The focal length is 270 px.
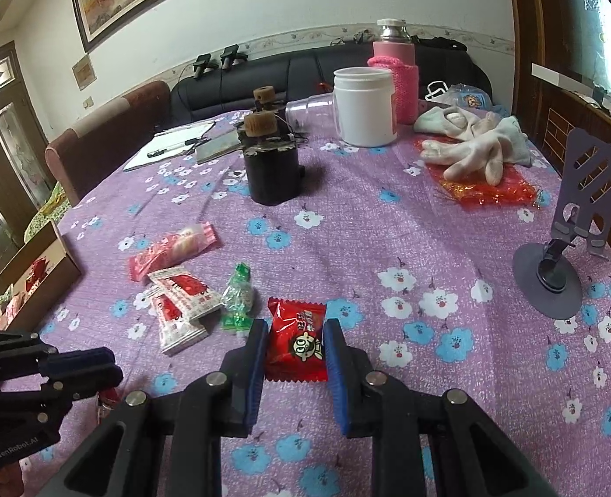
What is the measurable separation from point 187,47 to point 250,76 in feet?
2.104

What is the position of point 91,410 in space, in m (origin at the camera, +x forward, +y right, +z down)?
(0.135, -0.173, 0.131)

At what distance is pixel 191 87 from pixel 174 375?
167.4 cm

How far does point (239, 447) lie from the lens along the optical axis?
0.399ft

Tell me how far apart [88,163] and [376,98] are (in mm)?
1475

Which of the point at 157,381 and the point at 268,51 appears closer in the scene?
the point at 157,381

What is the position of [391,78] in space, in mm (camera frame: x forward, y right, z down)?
(294, 117, -226)

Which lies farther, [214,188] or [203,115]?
[203,115]

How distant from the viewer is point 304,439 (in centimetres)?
12.3

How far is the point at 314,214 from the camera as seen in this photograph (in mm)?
260

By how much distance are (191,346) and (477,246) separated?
239 mm

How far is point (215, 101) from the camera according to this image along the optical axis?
131.6 cm

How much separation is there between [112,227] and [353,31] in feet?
5.040

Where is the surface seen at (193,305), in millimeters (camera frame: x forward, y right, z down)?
(182, -82, 42)

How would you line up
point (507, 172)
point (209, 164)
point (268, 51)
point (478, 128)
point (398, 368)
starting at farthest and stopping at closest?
point (268, 51)
point (209, 164)
point (478, 128)
point (507, 172)
point (398, 368)

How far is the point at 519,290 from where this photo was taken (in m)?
0.161

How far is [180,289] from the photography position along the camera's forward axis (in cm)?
19.3

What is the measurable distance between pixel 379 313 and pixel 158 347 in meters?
0.169

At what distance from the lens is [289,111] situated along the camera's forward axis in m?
0.372

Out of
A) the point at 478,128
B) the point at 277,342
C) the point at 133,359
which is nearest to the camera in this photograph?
the point at 277,342

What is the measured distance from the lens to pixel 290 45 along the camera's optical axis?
1249mm

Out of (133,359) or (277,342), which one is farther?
(133,359)

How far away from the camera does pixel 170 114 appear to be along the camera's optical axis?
141.7 centimetres
